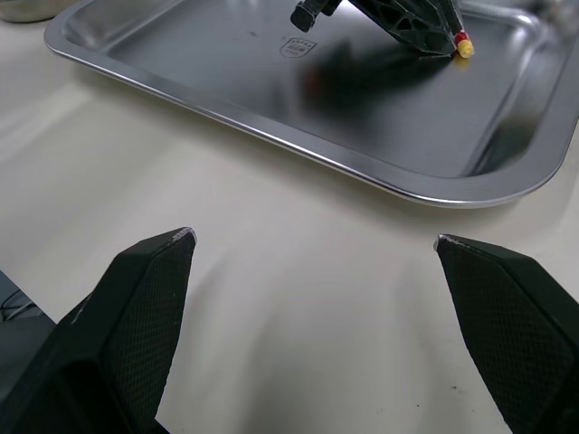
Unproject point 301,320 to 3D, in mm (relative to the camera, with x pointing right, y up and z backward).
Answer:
(4, -39, -135)

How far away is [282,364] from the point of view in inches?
4.98

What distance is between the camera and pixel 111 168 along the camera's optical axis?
0.631ft

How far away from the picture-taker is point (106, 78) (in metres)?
0.244

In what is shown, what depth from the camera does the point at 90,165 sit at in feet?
0.641

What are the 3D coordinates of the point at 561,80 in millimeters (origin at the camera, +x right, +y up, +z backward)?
(123, 63, -159)

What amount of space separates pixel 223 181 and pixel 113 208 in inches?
2.24

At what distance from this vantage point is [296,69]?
0.224 meters

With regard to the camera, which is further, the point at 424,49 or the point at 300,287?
the point at 424,49

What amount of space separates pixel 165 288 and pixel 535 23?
0.272 m

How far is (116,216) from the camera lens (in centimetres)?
17.3

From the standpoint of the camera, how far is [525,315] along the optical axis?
65mm

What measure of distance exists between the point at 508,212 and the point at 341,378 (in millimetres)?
99

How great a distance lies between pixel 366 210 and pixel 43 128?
0.205 meters

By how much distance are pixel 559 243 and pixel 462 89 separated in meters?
0.101

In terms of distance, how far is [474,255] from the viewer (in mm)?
84

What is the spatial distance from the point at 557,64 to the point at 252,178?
0.570 feet

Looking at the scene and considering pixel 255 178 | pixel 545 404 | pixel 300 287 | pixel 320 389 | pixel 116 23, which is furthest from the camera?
pixel 116 23

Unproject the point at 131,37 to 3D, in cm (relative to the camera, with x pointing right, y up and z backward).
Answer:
(-12.1, 13.7, -26.4)

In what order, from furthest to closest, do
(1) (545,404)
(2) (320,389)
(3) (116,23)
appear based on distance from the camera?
(3) (116,23) → (2) (320,389) → (1) (545,404)

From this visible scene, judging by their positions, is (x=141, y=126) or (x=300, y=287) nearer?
(x=300, y=287)

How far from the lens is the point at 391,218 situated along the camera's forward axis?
15.5cm

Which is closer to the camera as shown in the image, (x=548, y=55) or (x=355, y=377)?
(x=355, y=377)
